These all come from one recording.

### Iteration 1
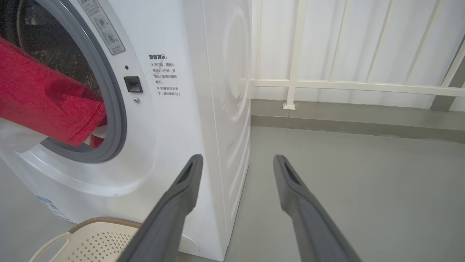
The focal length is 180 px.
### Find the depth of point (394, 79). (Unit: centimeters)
97.3 cm.

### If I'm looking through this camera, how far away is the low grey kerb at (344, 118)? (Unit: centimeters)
100.4 cm.

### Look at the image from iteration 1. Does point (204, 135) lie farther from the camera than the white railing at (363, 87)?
No.


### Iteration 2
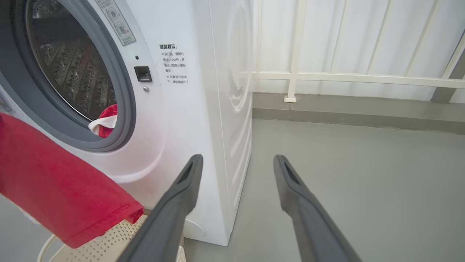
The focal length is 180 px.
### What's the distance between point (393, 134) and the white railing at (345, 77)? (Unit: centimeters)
40.7 cm.

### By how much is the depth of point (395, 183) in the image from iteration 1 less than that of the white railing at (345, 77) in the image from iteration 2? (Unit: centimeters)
35.1 cm.

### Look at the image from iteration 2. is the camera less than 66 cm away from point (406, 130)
No.

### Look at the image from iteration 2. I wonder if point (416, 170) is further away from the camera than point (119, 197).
Yes.

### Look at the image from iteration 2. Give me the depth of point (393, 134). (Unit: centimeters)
92.6 cm.

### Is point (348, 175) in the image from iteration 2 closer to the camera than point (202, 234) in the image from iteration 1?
No.

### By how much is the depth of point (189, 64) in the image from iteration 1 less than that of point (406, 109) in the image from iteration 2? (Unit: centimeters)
79.5 cm.

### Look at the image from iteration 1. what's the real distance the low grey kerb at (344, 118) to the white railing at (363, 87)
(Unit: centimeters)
21.5 cm.

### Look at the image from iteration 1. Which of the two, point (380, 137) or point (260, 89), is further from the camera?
Point (260, 89).

